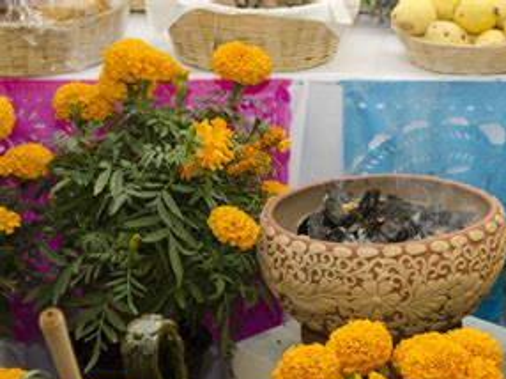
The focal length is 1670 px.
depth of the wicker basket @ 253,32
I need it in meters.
About 2.34 metres
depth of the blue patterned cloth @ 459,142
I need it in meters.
About 2.38 metres
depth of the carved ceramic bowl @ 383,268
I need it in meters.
About 1.97 metres
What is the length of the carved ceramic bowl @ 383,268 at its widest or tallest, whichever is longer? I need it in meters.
About 0.29 metres
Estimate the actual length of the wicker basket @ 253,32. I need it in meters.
About 0.24 metres
